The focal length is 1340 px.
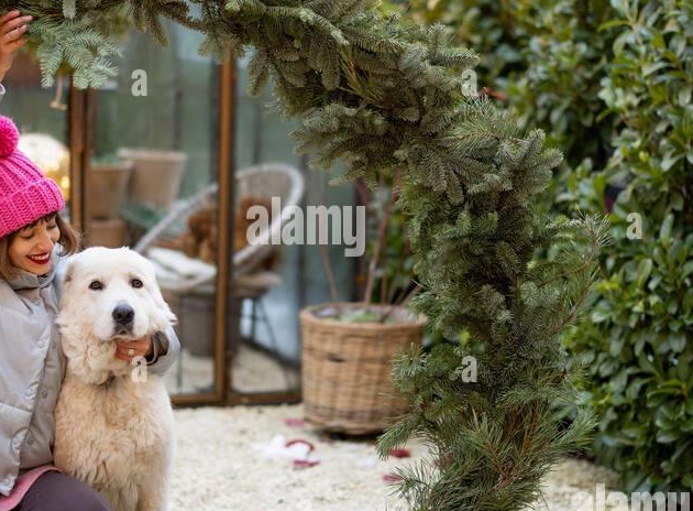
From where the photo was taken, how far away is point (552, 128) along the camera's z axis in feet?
22.7

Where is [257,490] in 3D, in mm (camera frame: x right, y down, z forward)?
(-413, 1095, 6226)

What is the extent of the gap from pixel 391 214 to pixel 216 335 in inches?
49.3

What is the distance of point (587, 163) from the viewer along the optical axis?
641cm

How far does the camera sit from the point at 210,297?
785 centimetres

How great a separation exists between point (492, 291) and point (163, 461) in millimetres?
1123

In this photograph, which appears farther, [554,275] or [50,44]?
[554,275]

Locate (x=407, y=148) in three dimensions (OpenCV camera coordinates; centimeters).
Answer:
(18, -32, 404)

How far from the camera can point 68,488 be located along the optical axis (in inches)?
153

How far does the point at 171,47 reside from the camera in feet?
25.9

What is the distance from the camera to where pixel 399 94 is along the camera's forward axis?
13.1 ft

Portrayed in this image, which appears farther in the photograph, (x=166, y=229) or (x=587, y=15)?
(x=166, y=229)

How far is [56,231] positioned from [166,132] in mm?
3731

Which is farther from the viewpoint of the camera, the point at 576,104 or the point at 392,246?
the point at 392,246

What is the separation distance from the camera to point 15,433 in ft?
12.6

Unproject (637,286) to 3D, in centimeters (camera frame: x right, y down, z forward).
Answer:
(124, 13, 577)

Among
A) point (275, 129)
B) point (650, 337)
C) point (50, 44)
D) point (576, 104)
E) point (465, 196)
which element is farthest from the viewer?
point (275, 129)

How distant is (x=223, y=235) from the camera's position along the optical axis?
25.8 ft

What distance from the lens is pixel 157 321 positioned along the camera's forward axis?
389cm

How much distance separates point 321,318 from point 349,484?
124 cm

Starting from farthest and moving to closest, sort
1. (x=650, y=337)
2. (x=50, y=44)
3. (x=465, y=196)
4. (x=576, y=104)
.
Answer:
1. (x=576, y=104)
2. (x=650, y=337)
3. (x=465, y=196)
4. (x=50, y=44)

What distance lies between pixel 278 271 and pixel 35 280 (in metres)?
4.19

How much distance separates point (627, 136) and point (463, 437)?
2344 millimetres
